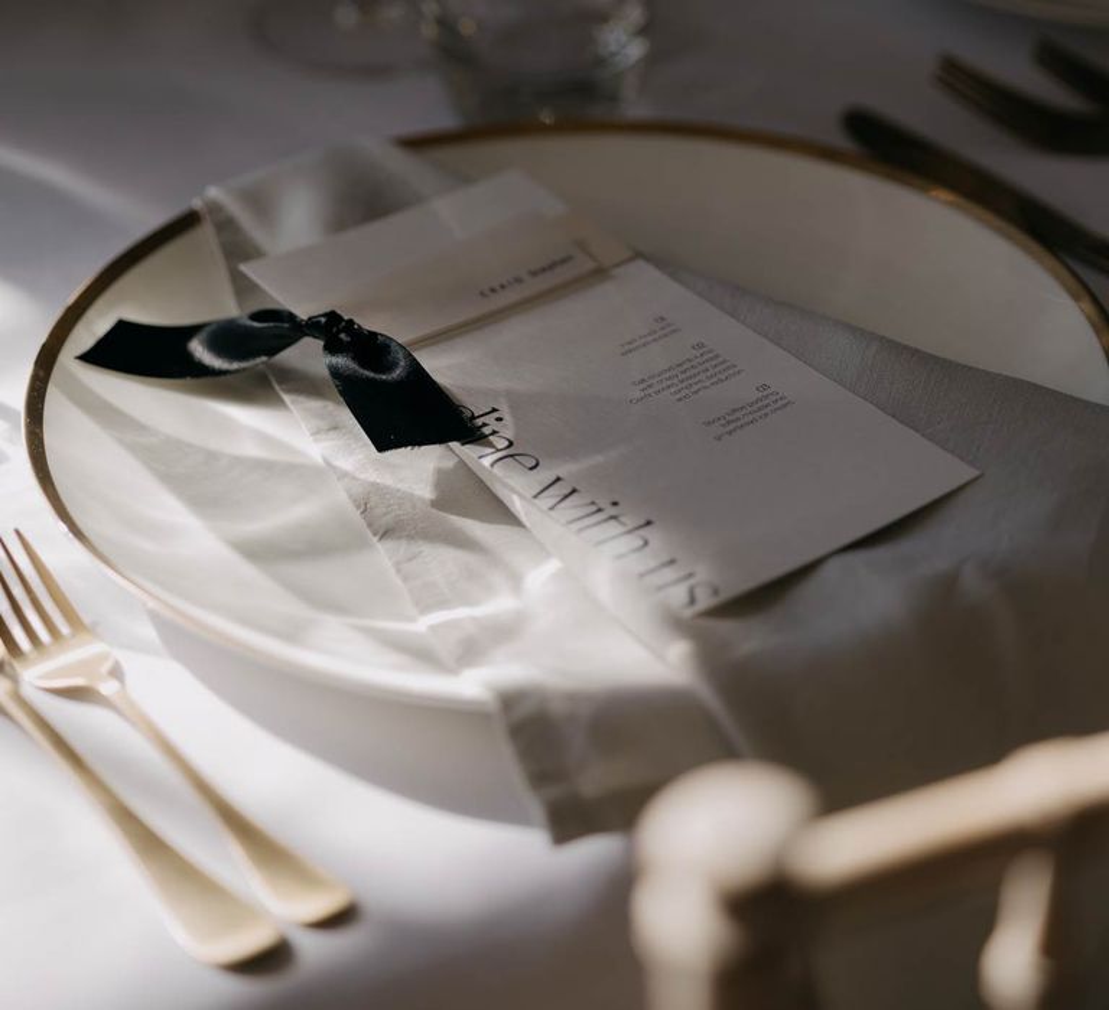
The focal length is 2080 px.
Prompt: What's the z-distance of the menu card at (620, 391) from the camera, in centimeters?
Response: 58.9 centimeters or so.

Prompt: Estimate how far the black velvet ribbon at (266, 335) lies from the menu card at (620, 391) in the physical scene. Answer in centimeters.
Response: About 10.9 centimeters, straight-line.

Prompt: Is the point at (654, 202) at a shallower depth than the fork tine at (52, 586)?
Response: no

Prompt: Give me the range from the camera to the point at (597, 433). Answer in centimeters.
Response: Around 57.2 centimeters.

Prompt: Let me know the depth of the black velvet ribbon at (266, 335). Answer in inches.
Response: The depth is 24.2 inches.

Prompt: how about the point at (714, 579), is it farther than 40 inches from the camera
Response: no

